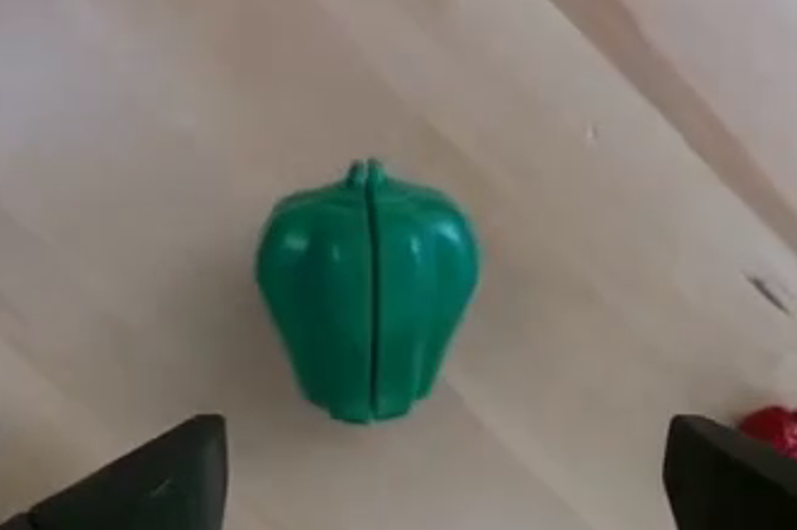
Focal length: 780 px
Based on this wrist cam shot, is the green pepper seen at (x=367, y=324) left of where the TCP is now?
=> yes
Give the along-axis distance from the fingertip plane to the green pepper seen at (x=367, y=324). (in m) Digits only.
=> 0.056
